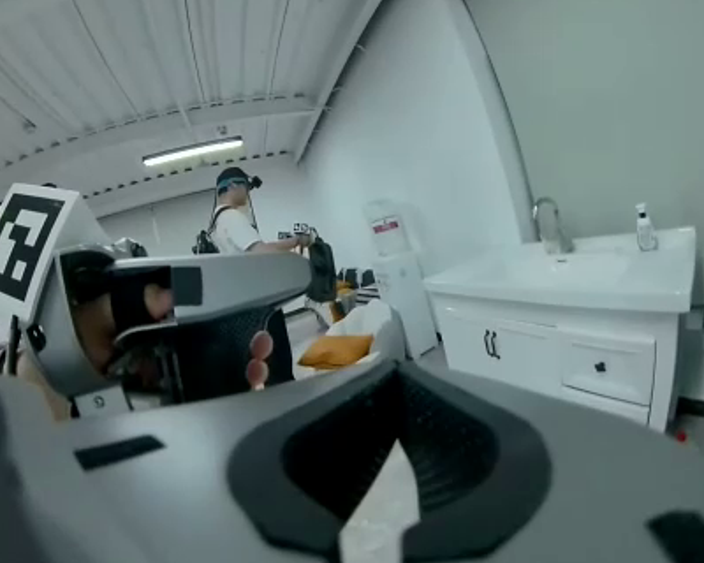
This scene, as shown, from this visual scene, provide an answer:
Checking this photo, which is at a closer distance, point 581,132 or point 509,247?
point 581,132

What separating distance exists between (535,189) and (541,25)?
868 millimetres

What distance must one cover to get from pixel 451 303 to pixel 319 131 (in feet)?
10.884

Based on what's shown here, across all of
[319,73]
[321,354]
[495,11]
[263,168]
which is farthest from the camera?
[263,168]

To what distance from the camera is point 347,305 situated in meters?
2.686

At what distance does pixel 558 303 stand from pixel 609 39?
1.153m

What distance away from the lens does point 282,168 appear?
4.734 meters

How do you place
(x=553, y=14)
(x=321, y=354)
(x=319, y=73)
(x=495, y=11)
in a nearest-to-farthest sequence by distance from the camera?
(x=553, y=14) → (x=495, y=11) → (x=321, y=354) → (x=319, y=73)

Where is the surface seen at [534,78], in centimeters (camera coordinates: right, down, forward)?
(86.8, -99.9, 87.1)

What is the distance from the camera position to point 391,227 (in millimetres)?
2092

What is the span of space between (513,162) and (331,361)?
1.739m

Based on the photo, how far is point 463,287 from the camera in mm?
996

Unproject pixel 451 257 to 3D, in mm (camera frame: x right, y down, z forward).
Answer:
(683, -154, 1746)

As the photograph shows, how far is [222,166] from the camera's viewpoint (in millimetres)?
4246

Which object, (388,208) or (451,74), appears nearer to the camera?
(451,74)

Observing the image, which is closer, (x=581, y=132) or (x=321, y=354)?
(x=581, y=132)

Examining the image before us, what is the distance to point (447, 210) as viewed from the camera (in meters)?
1.615

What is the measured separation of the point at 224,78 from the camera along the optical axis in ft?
7.038

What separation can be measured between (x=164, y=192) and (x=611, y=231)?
552.0 centimetres

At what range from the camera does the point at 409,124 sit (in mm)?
1671

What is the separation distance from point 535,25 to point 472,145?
2.408 ft

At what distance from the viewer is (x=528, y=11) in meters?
0.708

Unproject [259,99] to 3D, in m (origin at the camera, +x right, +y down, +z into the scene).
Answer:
(-1.185, -2.073, 2.698)
